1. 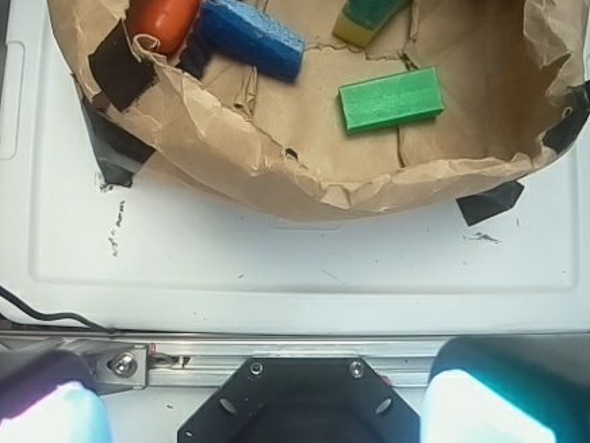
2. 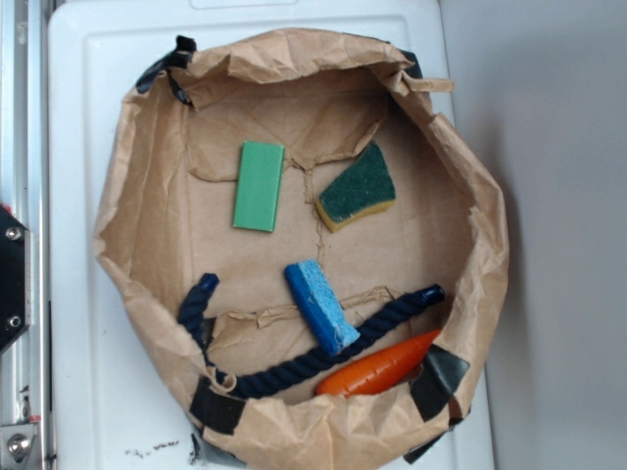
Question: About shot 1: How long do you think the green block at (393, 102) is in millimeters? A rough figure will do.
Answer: 61 mm

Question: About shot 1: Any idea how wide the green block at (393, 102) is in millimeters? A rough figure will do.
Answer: 31 mm

